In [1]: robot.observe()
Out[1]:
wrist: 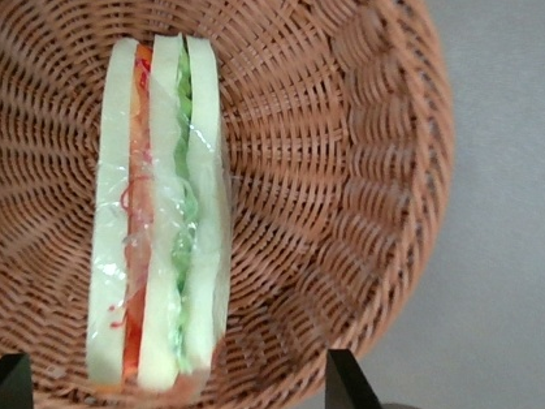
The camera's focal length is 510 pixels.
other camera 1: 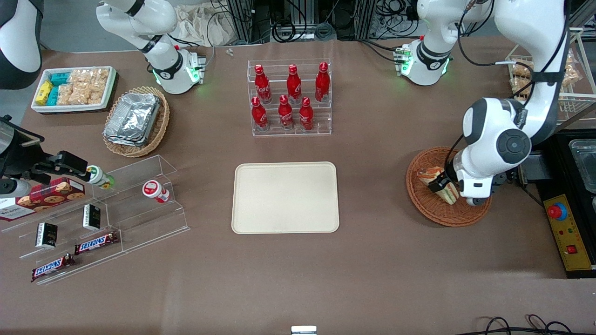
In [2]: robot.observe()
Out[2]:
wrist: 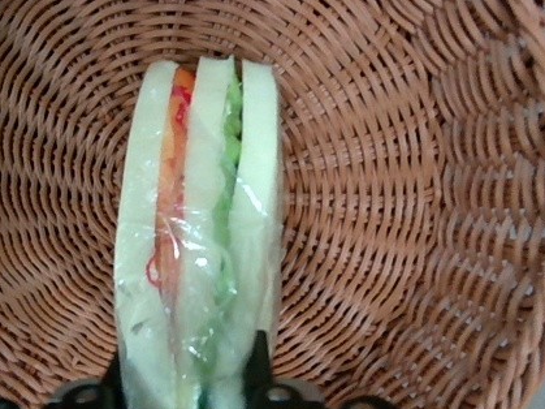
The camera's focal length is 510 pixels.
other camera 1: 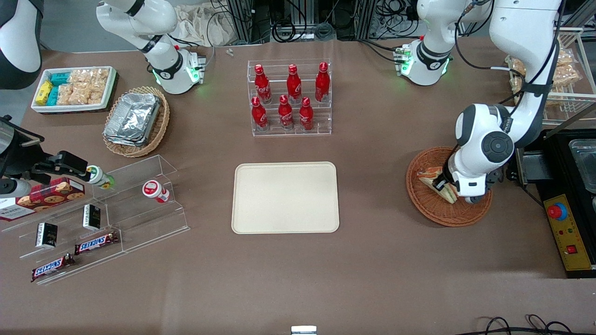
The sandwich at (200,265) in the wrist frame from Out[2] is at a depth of 5.5 inches.
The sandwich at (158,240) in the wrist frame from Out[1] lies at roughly 7.1 inches from the camera.
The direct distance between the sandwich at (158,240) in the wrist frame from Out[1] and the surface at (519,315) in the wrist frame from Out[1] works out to 8.8 inches.
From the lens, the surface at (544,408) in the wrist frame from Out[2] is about 9.6 inches away.
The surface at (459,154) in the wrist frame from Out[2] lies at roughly 7.8 inches from the camera.
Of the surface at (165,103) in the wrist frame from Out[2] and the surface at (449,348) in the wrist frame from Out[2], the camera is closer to the surface at (165,103) in the wrist frame from Out[2].
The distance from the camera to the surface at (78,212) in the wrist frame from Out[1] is 10.8 inches.
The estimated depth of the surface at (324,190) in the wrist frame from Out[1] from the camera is 10.6 inches.
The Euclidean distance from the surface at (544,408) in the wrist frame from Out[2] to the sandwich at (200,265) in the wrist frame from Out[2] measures 7.7 inches.
